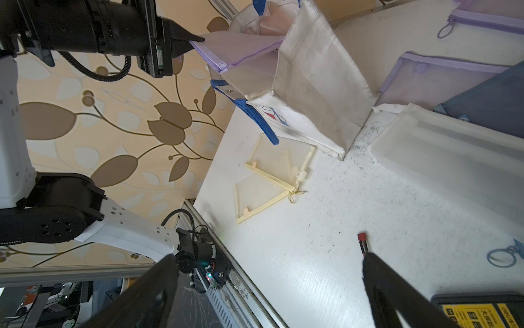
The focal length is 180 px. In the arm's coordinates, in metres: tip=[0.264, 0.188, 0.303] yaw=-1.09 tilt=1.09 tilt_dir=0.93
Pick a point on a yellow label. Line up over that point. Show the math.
Yellow label: pixel (472, 316)
Where the gripper would land: (383, 262)
Gap right in the image ≈ 0.082 m
Gap up in the image ≈ -0.050 m
Image right, in the arm's axes = (cos(yaw), sin(yaw)) = (cos(-1.09), sin(-1.09)) = (0.462, -0.887)
Image up, in the arm's axes = (-sin(yaw), cos(yaw)) = (0.887, 0.462)
Move = gap right × image right + gap up × image up = 0.082 × (0.462, -0.887) + (-0.050) × (0.887, 0.462) = (-0.006, -0.096) m
Target = tip + move = (0.264, 0.188) + (-0.006, -0.096) = (0.258, 0.092) m
Distance to move = √((-0.006)² + (-0.096)²) = 0.096 m
Lined up to begin with (within 0.02 m)? 0.096 ≥ 0.02, so no
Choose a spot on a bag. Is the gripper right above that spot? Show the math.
Bag: pixel (315, 99)
Where the gripper would land: (383, 262)
Gap right in the image ≈ -0.019 m
Gap up in the image ≈ 0.230 m
Image right, in the arm's axes = (cos(yaw), sin(yaw)) = (cos(-1.09), sin(-1.09)) = (0.462, -0.887)
Image up, in the arm's axes = (-sin(yaw), cos(yaw)) = (0.887, 0.462)
Move = gap right × image right + gap up × image up = -0.019 × (0.462, -0.887) + 0.230 × (0.887, 0.462) = (0.195, 0.123) m
Target = tip + move = (0.264, 0.188) + (0.195, 0.123) = (0.459, 0.311) m
Distance to move = √(0.195² + 0.123²) = 0.231 m
Lined up (within 0.02 m)? 0.231 ≥ 0.02, so no
